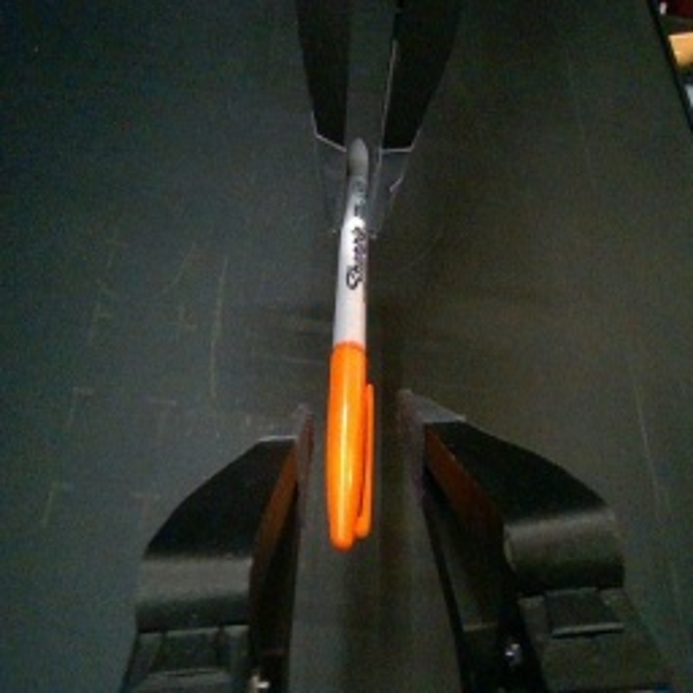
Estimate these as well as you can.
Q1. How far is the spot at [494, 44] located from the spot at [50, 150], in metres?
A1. 0.363

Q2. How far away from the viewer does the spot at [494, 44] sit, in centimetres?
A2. 37.5

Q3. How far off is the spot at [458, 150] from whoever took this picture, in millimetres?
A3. 332

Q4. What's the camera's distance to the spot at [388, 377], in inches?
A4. 10.5

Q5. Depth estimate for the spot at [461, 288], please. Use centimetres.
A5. 29.2

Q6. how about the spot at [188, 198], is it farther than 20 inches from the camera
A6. No.

